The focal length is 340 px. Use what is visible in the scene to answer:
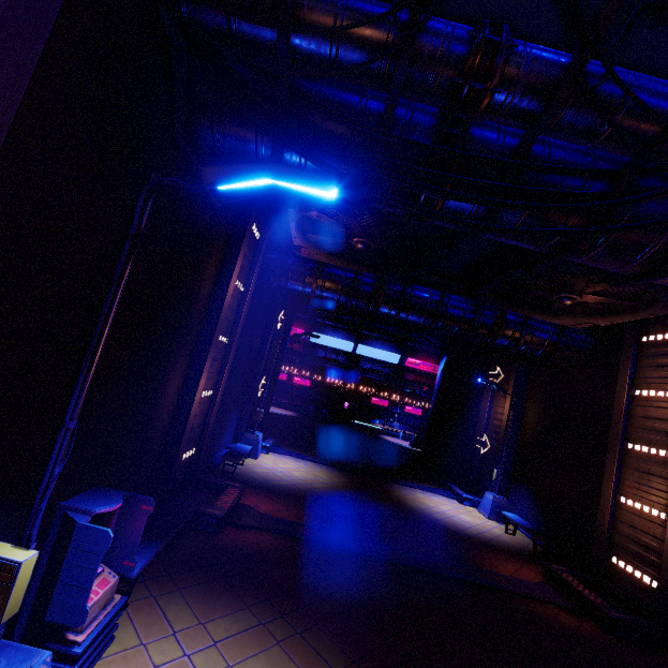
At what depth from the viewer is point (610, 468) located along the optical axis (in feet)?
36.2

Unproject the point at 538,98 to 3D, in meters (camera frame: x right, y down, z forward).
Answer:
(2.58, -2.98, 4.36)

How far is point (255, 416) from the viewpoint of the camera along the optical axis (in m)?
15.7

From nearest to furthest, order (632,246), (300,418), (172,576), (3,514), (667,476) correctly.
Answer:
(3,514) → (632,246) → (172,576) → (667,476) → (300,418)

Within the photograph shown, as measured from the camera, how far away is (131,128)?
4.47 metres

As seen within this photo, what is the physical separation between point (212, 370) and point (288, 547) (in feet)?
16.7

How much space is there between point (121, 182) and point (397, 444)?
31974mm

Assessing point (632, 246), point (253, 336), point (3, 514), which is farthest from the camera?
point (253, 336)

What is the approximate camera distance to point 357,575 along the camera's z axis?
8.00m

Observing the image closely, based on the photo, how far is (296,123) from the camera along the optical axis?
4574 millimetres

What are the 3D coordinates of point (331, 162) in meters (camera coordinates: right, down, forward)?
(-0.04, -2.70, 5.39)

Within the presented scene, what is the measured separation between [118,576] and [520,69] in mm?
8338

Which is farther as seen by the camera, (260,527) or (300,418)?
(300,418)

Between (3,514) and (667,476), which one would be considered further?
(667,476)

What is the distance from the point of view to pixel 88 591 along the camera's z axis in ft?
12.5

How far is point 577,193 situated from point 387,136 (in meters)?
2.85

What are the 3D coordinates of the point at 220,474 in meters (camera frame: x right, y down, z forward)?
(-4.07, 5.01, 12.22)

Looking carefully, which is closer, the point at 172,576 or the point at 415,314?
the point at 172,576

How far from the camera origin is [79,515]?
13.2 feet

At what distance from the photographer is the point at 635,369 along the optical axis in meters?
11.3

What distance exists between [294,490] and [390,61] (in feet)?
41.1

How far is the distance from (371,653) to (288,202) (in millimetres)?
9550

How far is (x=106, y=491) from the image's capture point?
4.63 meters
